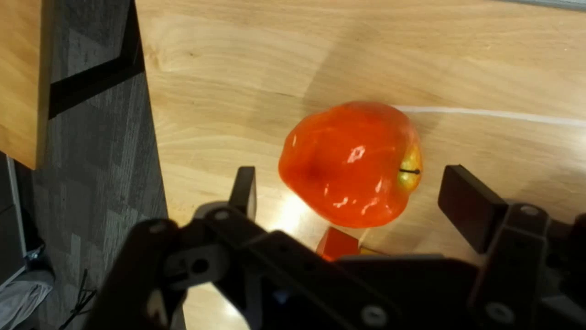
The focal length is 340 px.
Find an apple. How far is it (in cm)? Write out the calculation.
Location: (350, 164)
Edges: (302, 200), (419, 142)
Size in pixels = sqrt((419 - 302)**2 + (200 - 142)**2) = 131 px
Real size ~ 7.3 cm
Distance = focal length * real size / size in pixels = 340 * 7.3 / 131 = 18.9 cm
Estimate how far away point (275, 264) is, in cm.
8.4
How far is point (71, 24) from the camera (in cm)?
124.6
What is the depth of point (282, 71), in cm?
23.3
